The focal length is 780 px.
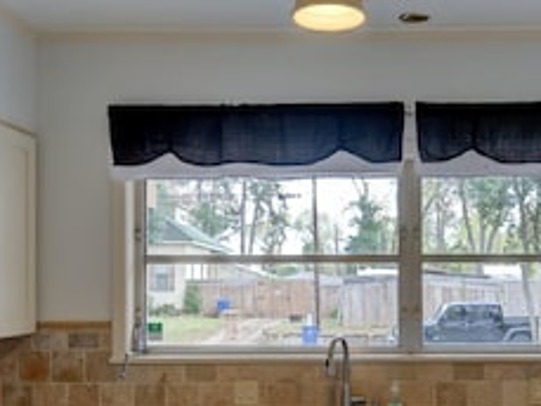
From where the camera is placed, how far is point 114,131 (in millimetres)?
3565

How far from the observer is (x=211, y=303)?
3.59m

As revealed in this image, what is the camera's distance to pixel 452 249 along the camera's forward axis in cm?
344

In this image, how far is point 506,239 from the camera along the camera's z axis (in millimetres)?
3415

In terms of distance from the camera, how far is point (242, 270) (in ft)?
11.8

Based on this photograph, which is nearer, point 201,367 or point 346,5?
point 346,5

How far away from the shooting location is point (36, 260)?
3.59 metres

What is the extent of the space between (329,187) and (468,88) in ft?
2.50

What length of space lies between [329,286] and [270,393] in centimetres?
54

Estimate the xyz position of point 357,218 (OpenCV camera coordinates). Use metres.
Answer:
(0.41, 0.08, 3.52)

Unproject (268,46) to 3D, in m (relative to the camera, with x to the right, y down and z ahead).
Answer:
(0.01, -0.69, 3.58)

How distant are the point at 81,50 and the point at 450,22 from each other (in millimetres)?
1634

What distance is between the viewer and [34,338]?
3558 mm

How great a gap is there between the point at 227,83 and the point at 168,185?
21.1 inches

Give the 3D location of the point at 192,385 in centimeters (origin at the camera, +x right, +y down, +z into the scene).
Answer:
(-33, 81, 342)

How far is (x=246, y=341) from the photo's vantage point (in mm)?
3532

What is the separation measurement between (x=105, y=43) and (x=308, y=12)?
177cm

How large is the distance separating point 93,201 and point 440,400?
1.77 metres

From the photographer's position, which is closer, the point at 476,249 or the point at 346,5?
the point at 346,5

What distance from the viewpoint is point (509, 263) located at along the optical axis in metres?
3.40
